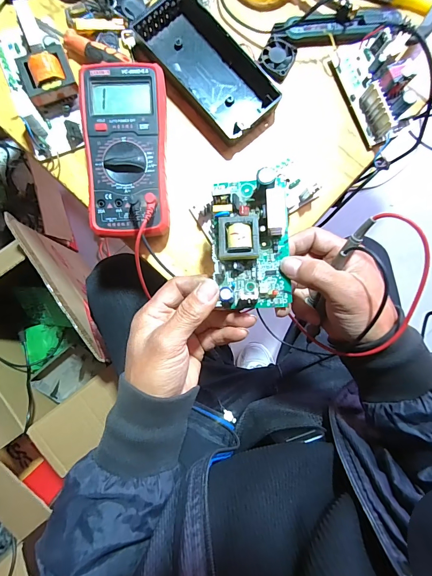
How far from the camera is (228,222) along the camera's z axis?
28.6 centimetres

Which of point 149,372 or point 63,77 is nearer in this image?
point 149,372

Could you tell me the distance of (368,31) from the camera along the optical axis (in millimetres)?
390

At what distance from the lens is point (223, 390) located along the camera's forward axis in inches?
19.06

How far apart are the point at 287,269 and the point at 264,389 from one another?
273mm

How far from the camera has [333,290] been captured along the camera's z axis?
263 millimetres

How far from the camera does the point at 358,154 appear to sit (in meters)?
0.405

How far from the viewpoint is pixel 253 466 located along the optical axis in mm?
303

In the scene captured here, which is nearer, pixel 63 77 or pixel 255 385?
pixel 63 77

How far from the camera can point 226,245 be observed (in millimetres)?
288

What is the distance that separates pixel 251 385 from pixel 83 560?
0.305 metres

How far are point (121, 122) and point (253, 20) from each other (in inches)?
8.68

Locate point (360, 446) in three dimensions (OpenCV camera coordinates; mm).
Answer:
(141, 155, 313)

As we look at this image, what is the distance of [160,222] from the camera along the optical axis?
0.355 metres

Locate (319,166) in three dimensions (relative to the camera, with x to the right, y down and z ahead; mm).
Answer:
(131, -154, 405)

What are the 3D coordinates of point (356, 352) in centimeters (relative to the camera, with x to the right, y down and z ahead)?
(12.6, 5.8, 28.7)

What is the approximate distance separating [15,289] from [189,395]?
0.618m

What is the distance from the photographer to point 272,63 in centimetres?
39.3

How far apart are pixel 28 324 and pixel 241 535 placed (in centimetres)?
71.2

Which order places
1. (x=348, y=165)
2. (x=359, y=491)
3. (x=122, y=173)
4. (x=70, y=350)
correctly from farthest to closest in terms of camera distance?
1. (x=70, y=350)
2. (x=348, y=165)
3. (x=122, y=173)
4. (x=359, y=491)

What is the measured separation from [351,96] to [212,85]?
17.2 centimetres

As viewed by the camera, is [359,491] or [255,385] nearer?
[359,491]

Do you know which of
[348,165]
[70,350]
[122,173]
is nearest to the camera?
[122,173]
